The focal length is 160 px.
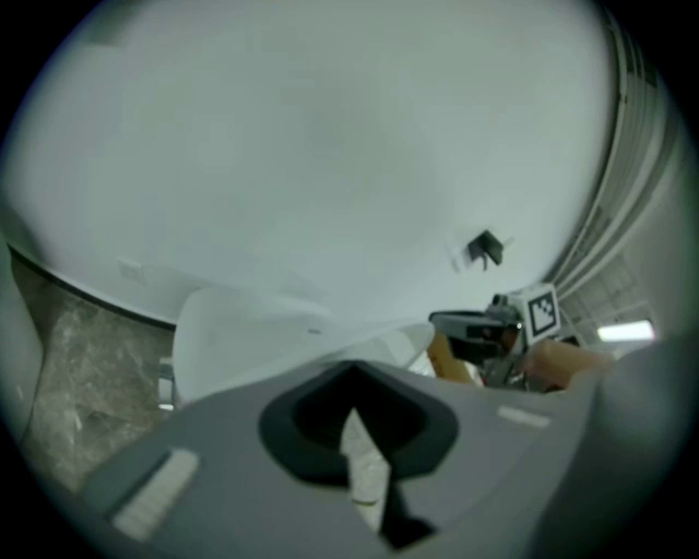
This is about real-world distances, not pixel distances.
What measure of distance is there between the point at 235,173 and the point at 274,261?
0.22 metres

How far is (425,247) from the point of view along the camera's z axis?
19.83 inches

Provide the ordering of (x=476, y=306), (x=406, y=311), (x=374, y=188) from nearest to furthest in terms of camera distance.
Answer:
(x=374, y=188)
(x=406, y=311)
(x=476, y=306)

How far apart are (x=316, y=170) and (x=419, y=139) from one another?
210 millimetres

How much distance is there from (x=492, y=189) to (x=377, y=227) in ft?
1.26

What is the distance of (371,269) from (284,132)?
416 millimetres

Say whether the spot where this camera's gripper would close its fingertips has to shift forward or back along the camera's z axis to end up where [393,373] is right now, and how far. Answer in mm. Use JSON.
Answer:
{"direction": "back", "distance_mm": 25}

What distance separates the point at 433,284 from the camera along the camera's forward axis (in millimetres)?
722

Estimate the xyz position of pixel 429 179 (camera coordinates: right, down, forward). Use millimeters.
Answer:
(176, -230, 321)

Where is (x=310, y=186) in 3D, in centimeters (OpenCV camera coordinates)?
(-7.9, -17.8, 28.0)

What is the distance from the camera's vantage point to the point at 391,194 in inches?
13.23

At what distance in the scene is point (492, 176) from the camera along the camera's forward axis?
330 millimetres

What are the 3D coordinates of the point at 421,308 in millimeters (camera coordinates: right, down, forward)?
(401, 165, 918)

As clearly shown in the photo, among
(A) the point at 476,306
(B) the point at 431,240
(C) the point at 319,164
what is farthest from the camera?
(A) the point at 476,306

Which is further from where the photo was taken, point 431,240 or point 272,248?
point 431,240

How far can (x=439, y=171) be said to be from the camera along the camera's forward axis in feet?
1.01

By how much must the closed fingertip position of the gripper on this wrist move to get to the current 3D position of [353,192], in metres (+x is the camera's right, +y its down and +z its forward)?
(-0.007, -0.233, 0.204)

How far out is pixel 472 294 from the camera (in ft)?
3.25

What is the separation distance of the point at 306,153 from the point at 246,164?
104mm

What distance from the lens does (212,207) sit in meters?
0.25

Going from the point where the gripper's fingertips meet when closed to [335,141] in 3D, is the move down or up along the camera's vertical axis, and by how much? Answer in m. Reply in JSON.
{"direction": "up", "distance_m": 0.289}

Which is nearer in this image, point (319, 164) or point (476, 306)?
point (319, 164)

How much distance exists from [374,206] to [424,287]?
0.51m

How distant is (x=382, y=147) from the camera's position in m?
0.25

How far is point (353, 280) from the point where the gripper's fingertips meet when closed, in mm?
435

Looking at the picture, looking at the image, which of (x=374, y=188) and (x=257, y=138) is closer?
(x=257, y=138)

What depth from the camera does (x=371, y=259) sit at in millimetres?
486
